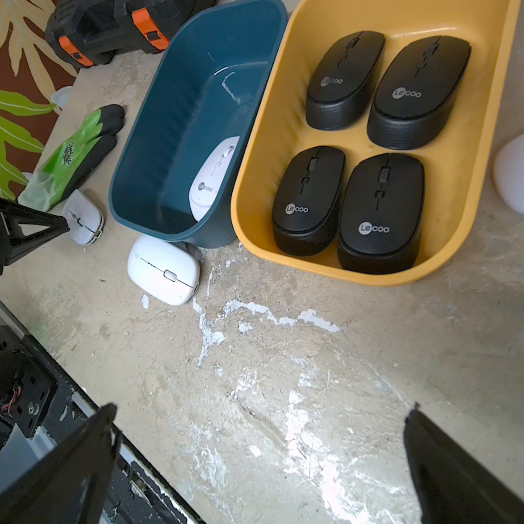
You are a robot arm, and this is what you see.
Question: With a dark bar growing down from the image's top, would the matte white mouse @ 164,270 stay uncovered longer than the glossy white mouse @ 208,180?
Answer: yes

Question: If you kept only the pixel columns with index below width / 2, would the matte white mouse @ 164,270 still be visible?
Answer: yes

